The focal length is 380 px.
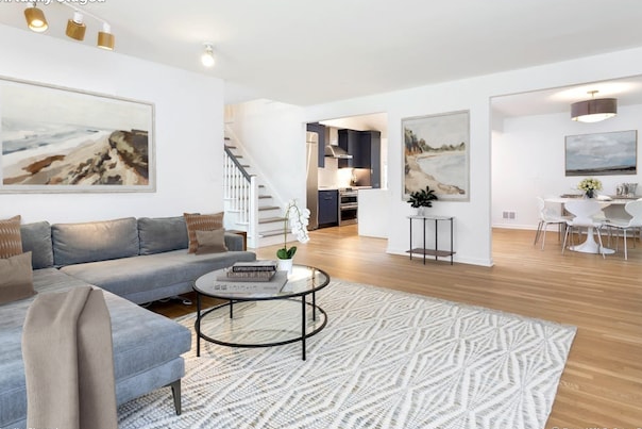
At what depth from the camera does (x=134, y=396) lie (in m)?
1.74

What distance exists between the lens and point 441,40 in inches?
148

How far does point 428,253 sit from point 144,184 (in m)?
3.77

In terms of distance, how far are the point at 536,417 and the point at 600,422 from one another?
0.29 meters

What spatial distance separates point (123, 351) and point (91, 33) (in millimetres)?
3232

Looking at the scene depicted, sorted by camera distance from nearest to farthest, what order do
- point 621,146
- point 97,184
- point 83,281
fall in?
point 83,281
point 97,184
point 621,146

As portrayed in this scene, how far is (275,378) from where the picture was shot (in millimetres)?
2193

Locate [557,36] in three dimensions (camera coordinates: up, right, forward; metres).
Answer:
(1.73, 2.31, 3.64)

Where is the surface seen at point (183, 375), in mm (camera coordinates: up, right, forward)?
(-812, -696, 1912)

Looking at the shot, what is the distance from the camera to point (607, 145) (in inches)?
304

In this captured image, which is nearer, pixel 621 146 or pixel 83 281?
pixel 83 281

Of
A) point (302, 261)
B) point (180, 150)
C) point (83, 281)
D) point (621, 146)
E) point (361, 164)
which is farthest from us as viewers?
point (361, 164)

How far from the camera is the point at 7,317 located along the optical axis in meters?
2.02

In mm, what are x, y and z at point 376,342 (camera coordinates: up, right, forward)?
(-911, 400, 2692)

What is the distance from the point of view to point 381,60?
170 inches

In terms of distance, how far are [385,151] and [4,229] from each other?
9.95 meters

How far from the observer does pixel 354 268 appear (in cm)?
502

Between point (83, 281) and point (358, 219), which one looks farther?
point (358, 219)

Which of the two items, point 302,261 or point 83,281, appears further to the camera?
point 302,261

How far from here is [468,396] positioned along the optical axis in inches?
79.2

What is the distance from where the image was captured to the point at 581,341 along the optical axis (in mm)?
2689

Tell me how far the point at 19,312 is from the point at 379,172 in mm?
9676

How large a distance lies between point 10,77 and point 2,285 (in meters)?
2.09
